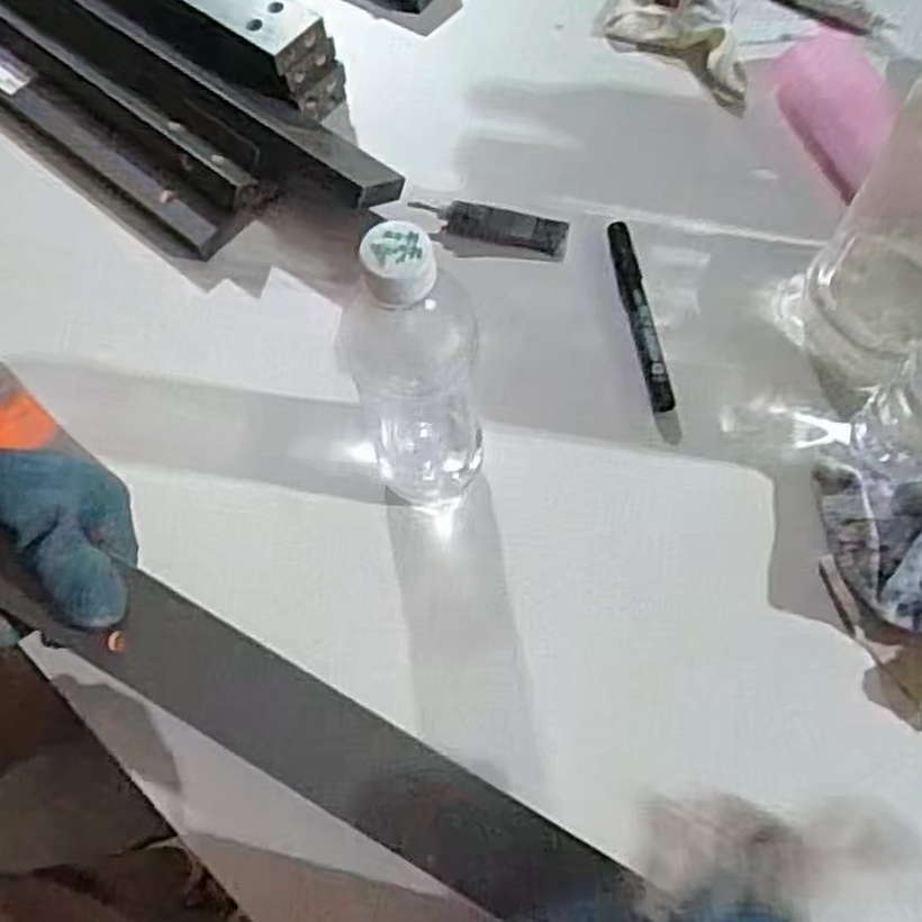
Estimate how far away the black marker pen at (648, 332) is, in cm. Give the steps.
Opposite edges: (613, 222), (674, 444)
Actual span parallel to the image plane ≈ 15.3 cm
Span in pixels = √((674 − 613)² + (444 − 222)²) = 230 px
Focal length ≈ 850 px
Distance from the camera = focal length × actual span ÷ span in pixels = 850 × 15.3 ÷ 230 = 56.5 cm
